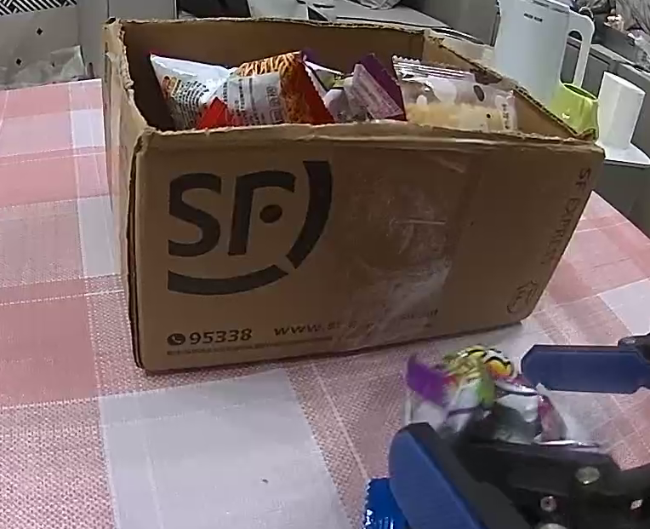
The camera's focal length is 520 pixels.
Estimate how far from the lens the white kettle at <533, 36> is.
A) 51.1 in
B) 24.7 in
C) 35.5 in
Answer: C
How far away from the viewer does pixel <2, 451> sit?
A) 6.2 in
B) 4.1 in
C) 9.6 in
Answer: A
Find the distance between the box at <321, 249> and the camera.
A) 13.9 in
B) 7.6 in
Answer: B
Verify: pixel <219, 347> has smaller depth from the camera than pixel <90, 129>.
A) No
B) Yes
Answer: B
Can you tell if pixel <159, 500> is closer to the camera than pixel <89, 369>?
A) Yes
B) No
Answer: A
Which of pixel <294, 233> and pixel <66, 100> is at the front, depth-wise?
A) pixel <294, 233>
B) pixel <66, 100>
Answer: A
